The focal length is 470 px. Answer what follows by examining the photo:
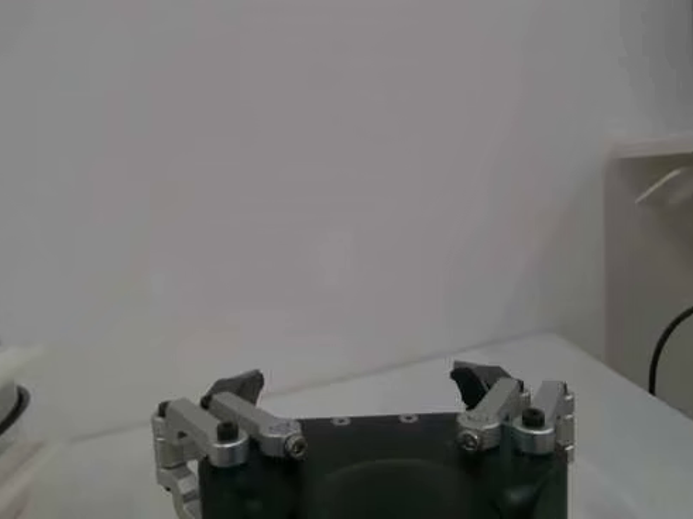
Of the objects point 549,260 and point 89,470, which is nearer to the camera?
point 89,470

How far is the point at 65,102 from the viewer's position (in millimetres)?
517

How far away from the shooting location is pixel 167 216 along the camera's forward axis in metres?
0.546

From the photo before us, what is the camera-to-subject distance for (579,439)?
0.376 metres

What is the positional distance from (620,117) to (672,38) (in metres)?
0.099

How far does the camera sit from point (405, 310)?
589mm

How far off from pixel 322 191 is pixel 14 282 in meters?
0.389

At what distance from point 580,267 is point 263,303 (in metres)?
0.400

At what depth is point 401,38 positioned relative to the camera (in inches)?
20.60

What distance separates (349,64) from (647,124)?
1.176 ft

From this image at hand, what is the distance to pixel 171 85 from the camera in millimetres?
519

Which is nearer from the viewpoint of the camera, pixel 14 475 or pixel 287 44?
pixel 14 475

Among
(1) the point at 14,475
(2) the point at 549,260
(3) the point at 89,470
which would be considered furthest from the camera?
(2) the point at 549,260

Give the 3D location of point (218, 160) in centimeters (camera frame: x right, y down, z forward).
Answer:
(-14.9, -11.5, 53.7)

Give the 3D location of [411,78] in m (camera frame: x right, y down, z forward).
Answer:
(0.073, -0.205, 0.532)

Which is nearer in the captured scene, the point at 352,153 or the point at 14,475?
the point at 14,475

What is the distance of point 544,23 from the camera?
52.8 centimetres

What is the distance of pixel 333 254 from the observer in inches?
22.35

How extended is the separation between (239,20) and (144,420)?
51.0 centimetres

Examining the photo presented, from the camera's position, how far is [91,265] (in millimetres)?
551

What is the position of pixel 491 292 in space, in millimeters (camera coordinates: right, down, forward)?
(183, 42, 590)

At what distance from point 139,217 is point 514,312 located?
47.7 cm

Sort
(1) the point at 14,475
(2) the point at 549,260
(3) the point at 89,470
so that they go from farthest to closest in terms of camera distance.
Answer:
(2) the point at 549,260 → (3) the point at 89,470 → (1) the point at 14,475
